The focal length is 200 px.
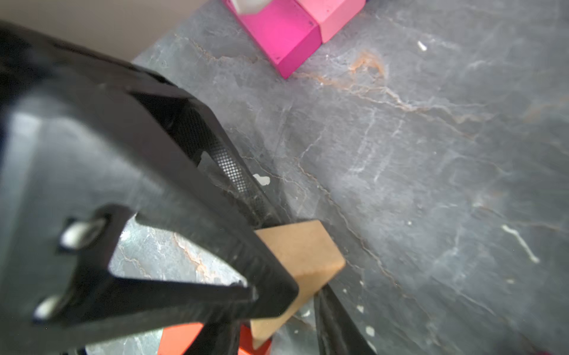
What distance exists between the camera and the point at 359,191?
0.10m

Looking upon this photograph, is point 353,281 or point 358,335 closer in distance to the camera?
point 358,335

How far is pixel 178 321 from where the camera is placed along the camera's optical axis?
0.06 m

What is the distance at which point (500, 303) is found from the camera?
0.08m

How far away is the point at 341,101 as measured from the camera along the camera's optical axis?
109 millimetres

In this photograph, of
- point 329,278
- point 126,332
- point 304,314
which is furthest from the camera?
point 304,314

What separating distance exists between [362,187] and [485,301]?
63mm

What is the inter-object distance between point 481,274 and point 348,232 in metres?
0.05

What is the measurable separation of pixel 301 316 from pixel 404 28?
0.15 m

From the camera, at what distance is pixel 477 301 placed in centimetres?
8.1

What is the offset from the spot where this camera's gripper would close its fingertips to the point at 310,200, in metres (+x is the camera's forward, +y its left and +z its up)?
(0.014, -0.017, 0.039)

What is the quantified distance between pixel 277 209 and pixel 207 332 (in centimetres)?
6.2

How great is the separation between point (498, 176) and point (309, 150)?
0.268 feet

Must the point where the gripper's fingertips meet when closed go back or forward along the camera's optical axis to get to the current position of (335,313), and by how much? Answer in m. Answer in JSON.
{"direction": "back", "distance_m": 0.024}

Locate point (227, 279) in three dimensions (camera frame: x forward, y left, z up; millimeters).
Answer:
(119, 30, -57)

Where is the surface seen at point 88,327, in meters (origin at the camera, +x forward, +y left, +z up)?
(0.051, 0.049, -0.036)

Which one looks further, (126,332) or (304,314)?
(304,314)

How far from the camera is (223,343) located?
6.5 cm

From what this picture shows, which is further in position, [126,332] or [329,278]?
[329,278]

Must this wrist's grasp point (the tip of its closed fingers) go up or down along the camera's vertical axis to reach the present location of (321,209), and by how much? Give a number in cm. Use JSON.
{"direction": "up", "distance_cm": 3.4}

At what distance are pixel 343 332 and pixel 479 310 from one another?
6.4 cm

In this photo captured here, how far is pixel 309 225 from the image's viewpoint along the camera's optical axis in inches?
3.91

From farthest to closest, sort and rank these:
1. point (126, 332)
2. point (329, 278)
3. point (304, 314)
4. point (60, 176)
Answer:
point (304, 314) → point (329, 278) → point (126, 332) → point (60, 176)

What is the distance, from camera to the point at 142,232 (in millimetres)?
147

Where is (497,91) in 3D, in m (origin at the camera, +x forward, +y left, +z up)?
(0.087, -0.096, 0.035)

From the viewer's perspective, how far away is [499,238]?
0.08m

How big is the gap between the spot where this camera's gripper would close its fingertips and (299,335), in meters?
0.03
